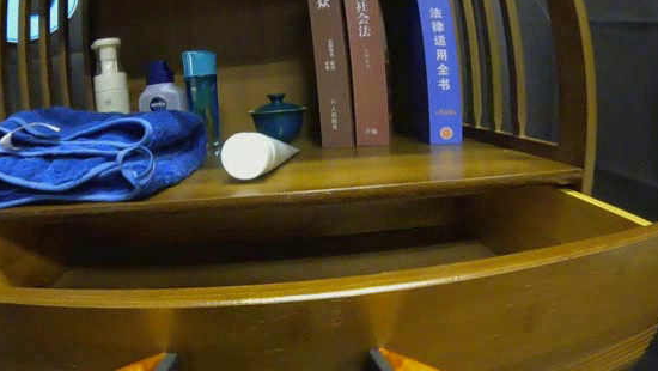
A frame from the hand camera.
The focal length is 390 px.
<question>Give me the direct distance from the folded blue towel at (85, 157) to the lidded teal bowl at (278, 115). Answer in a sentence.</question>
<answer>The folded blue towel at (85, 157) and the lidded teal bowl at (278, 115) sit about 9.9 inches from each other.</answer>
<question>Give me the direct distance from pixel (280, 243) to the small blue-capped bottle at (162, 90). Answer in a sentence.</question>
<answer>Pixel (280, 243) and the small blue-capped bottle at (162, 90) sit about 10.2 inches from each other.</answer>
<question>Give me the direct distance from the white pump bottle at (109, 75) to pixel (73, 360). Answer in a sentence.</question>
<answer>The white pump bottle at (109, 75) and pixel (73, 360) sit about 16.0 inches from each other.</answer>
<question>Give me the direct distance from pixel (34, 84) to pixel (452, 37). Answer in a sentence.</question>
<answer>Pixel (34, 84) and pixel (452, 37) sit about 18.9 inches from each other.</answer>
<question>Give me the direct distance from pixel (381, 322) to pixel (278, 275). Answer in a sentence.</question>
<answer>Pixel (381, 322) and pixel (278, 275) sit about 9.1 inches from each other.</answer>
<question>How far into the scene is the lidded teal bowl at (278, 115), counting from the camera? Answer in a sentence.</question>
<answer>The depth of the lidded teal bowl at (278, 115) is 17.9 inches.</answer>
